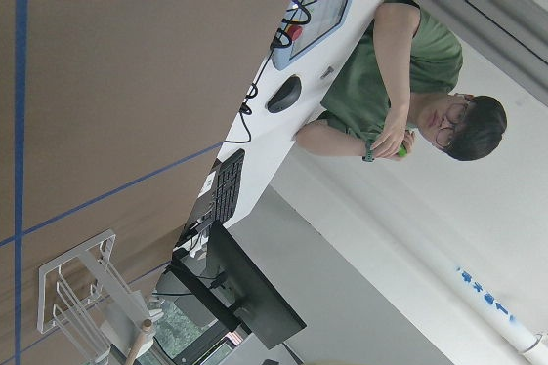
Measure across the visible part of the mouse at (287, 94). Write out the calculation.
Real size ≈ 10.2 cm
Endpoints: (271, 112), (300, 80)
Size in the image = √((300 - 271)² + (112 - 80)²) = 43 px
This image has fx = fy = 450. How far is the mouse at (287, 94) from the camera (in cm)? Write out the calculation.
Depth = focal length · real size / size in the image = 450 · 10.2 / 43 = 106.7 cm
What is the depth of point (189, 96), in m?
0.619
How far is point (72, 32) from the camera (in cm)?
39.4
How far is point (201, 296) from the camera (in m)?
1.241
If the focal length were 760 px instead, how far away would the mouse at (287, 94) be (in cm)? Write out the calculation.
Depth = focal length · real size / size in the image = 760 · 10.2 / 43 = 180.3 cm
